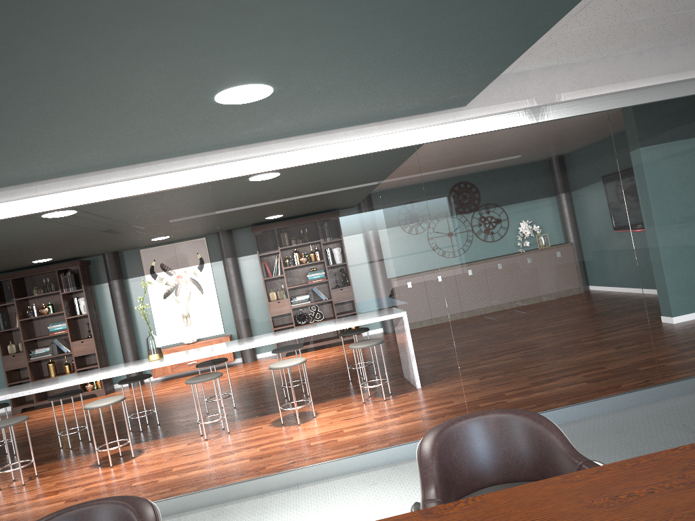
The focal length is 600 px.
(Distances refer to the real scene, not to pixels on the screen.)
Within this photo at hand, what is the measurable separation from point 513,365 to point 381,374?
0.83 metres

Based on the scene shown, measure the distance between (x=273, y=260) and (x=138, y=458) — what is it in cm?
242

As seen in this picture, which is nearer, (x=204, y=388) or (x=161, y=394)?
(x=204, y=388)

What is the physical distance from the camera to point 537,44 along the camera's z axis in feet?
10.5

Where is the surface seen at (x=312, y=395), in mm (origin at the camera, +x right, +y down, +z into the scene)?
(-210, 811, 3623)

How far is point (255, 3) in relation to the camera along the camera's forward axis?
66.7 inches

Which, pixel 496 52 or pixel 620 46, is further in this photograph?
pixel 620 46

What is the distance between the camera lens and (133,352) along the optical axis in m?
8.97

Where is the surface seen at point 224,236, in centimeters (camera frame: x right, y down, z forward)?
(-73, -14, 358)

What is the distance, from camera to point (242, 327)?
359cm

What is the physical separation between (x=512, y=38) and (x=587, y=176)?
1.63 meters

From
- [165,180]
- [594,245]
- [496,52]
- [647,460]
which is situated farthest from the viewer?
[594,245]

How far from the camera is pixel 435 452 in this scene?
5.29ft

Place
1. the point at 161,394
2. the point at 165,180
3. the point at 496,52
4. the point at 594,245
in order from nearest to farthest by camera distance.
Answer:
the point at 496,52 < the point at 165,180 < the point at 594,245 < the point at 161,394

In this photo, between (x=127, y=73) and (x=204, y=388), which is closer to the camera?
(x=127, y=73)

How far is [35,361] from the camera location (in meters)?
8.80

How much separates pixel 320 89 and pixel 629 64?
2.23 meters

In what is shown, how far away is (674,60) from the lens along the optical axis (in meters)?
3.79

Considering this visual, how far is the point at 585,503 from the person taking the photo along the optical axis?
120 cm

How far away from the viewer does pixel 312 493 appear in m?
3.42

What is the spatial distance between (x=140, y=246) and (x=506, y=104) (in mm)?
6743

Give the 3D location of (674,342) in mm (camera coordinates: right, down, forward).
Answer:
(2095, 524, 3859)

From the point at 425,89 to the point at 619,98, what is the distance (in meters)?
1.56
